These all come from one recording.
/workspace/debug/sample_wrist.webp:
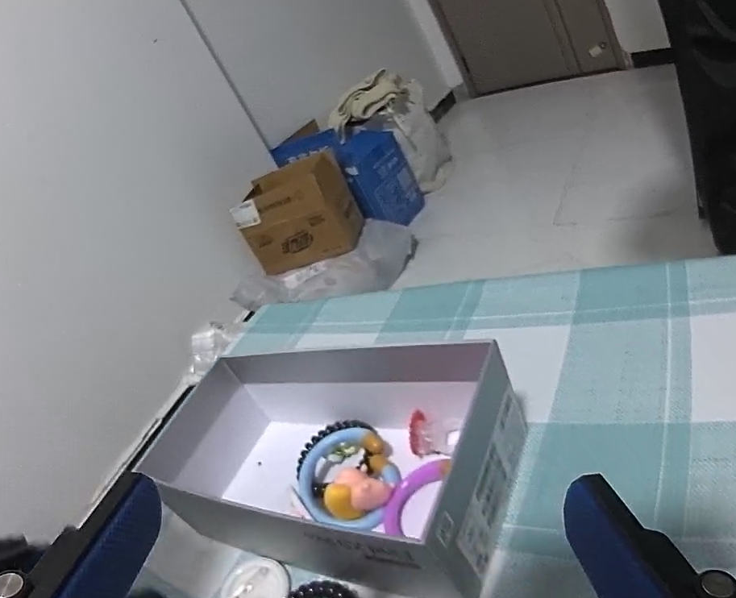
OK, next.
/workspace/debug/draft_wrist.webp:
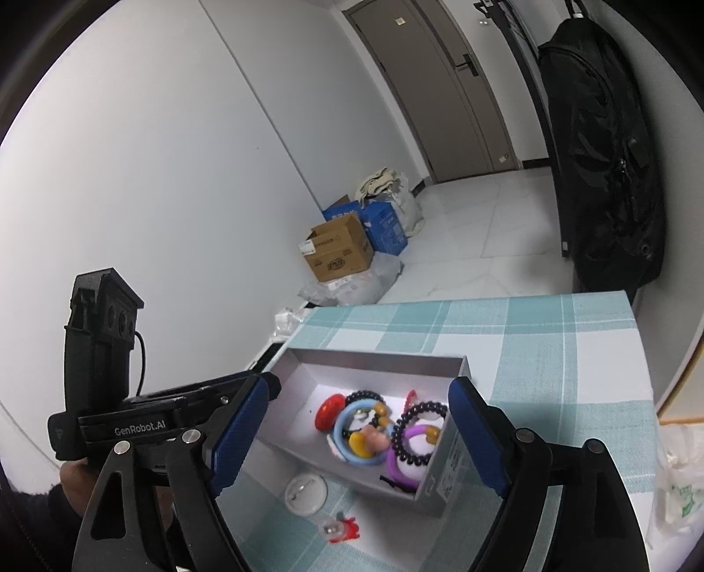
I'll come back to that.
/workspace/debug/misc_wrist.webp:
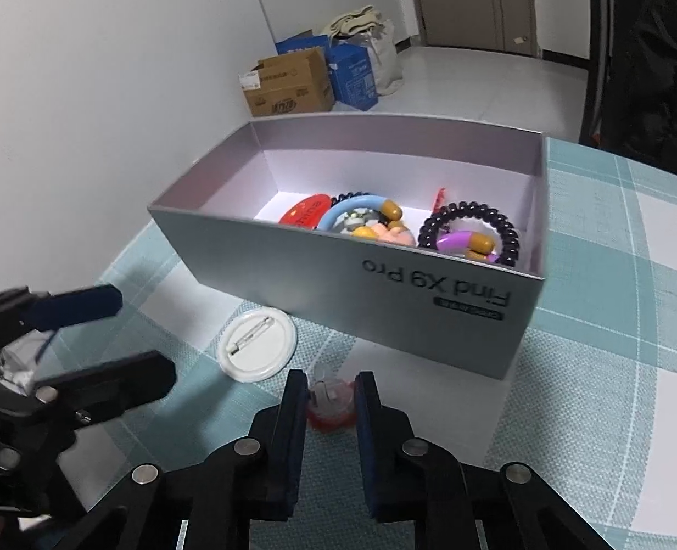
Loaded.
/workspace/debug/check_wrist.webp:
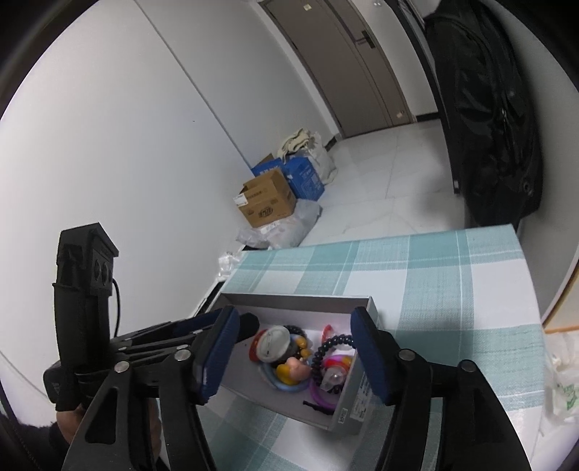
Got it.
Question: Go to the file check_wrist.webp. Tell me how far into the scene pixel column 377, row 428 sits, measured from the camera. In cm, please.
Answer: 12.1 cm

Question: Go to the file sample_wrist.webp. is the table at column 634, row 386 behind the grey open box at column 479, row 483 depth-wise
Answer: yep

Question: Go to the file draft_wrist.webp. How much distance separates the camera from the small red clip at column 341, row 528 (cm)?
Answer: 14.2 cm

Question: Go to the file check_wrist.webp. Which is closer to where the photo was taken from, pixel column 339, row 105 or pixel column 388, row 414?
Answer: pixel column 388, row 414

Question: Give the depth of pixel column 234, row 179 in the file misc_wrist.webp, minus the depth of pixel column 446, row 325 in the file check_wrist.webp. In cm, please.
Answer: 5.4 cm

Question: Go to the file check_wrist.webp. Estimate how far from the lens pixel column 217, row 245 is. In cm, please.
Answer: 114.7 cm

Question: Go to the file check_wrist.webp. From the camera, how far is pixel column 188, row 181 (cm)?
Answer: 100.4 cm

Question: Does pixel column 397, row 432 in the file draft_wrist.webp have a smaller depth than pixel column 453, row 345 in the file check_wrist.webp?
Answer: nope

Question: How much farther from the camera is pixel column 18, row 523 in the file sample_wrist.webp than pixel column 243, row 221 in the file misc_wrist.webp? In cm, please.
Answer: 64.9 cm

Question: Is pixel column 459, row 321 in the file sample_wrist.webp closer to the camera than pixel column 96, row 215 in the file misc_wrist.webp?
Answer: yep

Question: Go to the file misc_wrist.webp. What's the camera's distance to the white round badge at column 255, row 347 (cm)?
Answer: 15.7 cm

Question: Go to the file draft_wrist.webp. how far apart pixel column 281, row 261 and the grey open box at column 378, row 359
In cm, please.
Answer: 107.7 cm

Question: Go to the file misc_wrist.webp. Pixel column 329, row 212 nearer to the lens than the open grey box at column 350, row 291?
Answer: nope

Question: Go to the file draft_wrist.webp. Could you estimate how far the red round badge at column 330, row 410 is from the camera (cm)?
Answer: 24.1 cm

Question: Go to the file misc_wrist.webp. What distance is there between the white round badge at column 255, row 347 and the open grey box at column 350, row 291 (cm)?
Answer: 6.2 cm

